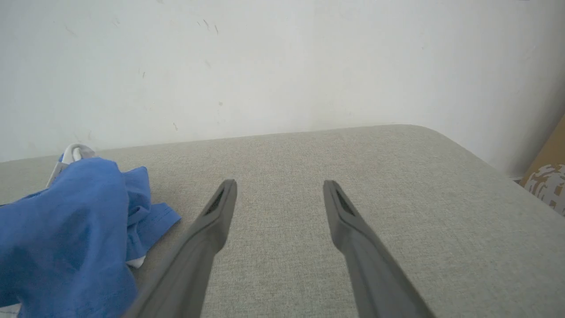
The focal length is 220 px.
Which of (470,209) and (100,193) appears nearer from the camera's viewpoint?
(100,193)

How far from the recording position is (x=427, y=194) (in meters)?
0.254

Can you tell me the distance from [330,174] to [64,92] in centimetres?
63.4

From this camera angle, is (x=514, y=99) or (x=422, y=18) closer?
(x=422, y=18)

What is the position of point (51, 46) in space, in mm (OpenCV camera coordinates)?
(-488, -270, 426)

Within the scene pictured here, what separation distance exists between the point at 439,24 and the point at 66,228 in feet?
2.171

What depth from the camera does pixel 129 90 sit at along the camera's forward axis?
48.8 centimetres

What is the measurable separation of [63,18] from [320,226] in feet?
2.052

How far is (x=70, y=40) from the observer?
1.387 ft

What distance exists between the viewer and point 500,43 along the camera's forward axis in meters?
0.454

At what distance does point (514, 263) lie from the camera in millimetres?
177

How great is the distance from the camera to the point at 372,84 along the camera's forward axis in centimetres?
50.0

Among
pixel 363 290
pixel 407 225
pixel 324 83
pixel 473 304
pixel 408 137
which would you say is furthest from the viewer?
pixel 324 83

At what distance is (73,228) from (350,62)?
1.721ft

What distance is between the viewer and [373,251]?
0.229ft

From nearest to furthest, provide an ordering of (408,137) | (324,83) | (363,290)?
(363,290) < (408,137) < (324,83)

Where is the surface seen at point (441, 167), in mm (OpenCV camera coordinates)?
(226, -10, 303)

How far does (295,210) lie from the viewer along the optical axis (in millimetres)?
242

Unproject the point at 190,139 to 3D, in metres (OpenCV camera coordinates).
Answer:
(-0.239, -0.091, 0.563)

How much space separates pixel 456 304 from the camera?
156 mm

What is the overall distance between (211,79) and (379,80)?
384 mm

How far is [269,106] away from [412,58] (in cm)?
33.9

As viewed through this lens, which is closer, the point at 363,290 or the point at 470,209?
the point at 363,290
